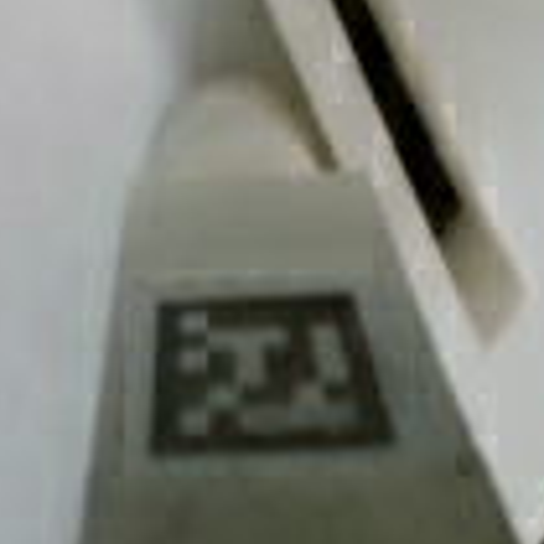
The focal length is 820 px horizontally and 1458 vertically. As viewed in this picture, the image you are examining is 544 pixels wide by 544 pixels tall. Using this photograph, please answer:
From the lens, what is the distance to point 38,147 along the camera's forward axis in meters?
0.130

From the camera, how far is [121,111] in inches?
5.11

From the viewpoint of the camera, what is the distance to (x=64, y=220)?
13.1cm

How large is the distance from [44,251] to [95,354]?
0.042 feet

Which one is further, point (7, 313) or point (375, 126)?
point (7, 313)

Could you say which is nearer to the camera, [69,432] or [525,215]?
[525,215]

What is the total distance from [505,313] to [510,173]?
0.45 inches

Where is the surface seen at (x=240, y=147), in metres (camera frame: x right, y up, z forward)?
(-0.005, 0.010, 0.119)

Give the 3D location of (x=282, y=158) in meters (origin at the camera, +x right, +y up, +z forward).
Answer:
(0.001, 0.009, 0.119)

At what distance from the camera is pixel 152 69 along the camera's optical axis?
0.129 metres

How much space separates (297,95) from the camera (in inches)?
5.17

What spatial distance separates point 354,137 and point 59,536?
0.215 feet

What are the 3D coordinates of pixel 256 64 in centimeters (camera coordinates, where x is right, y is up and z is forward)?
(-0.3, 1.8, 13.1)

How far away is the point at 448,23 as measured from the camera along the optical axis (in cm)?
10.9

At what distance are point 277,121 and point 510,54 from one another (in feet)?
0.108

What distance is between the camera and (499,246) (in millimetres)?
116

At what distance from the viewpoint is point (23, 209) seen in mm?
131

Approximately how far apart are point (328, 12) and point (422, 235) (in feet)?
0.072

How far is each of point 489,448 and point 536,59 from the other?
0.102 ft

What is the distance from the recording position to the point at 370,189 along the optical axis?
0.374 ft
